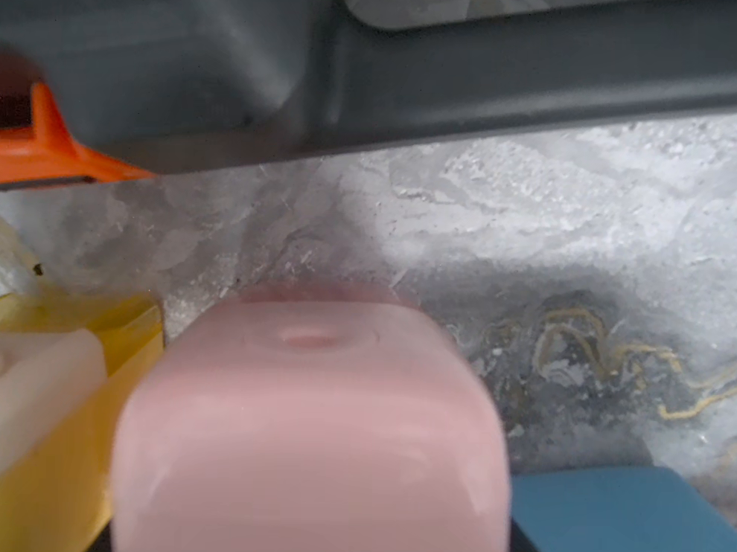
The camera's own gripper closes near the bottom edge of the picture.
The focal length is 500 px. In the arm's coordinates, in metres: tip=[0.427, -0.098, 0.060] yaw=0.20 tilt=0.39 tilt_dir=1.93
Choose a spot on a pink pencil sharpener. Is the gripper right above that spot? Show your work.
Pink pencil sharpener: pixel (308, 470)
Where the gripper would land: (315, 517)
Gap right in the image ≈ 0.002 m
Gap up in the image ≈ 0.024 m
Image right, in the arm's axes = (cos(yaw), sin(yaw)) = (cos(0.20), sin(0.20)) = (0.980, 0.199)
Image up, in the arm's axes = (-sin(yaw), cos(yaw)) = (-0.199, 0.980)
Move = gap right × image right + gap up × image up = 0.002 × (0.980, 0.199) + 0.024 × (-0.199, 0.980) = (-0.003, 0.024) m
Goal = tip + move = (0.427, -0.098) + (-0.003, 0.024) = (0.424, -0.074) m
Length of the move = √((-0.003)² + 0.024²) = 0.024 m
Lined up (within 0.02 m)? 0.024 ≥ 0.02, so no
